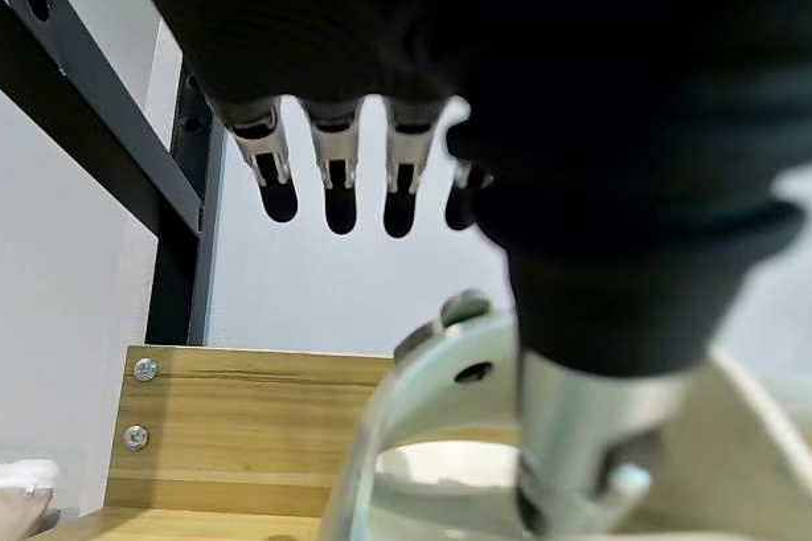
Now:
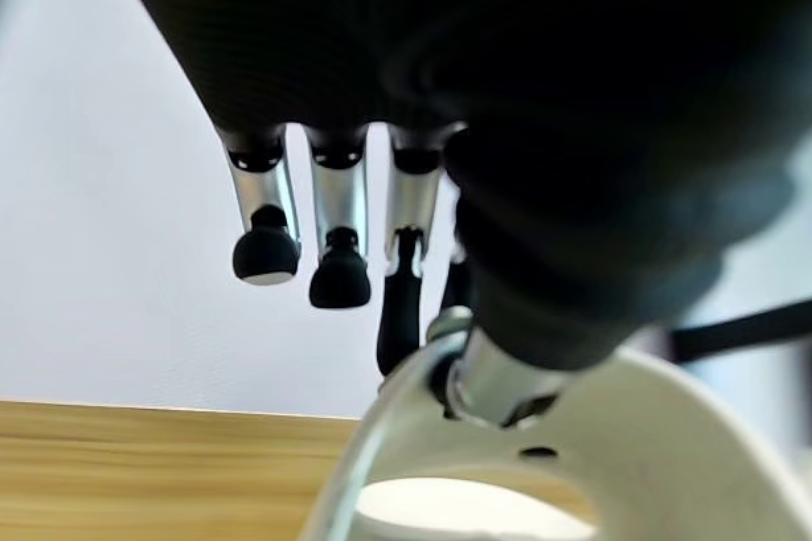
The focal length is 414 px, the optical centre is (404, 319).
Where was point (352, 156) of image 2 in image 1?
on the gripper
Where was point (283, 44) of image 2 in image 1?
on the gripper
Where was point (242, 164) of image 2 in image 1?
on the gripper
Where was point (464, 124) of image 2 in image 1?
on the gripper
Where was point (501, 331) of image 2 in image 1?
on the gripper
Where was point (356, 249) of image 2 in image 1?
moved
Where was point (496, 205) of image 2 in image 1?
on the gripper
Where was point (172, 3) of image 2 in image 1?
on the gripper
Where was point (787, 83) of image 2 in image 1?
on the gripper
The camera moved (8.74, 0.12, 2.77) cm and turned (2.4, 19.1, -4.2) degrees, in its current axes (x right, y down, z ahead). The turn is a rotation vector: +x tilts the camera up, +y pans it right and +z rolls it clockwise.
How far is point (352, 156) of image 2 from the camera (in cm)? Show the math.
In image 1: it moves with the camera, so can't triangulate
Depth ≈ 12.7 cm
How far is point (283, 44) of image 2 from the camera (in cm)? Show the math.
In image 1: it moves with the camera, so can't triangulate
Depth ≈ 6.5 cm
